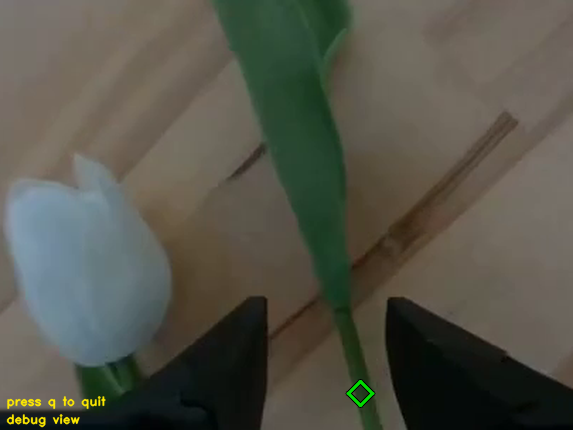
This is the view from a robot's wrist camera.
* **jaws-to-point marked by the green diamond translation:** right 0.3 inches, then down 0.9 inches, then forward 0.0 inches
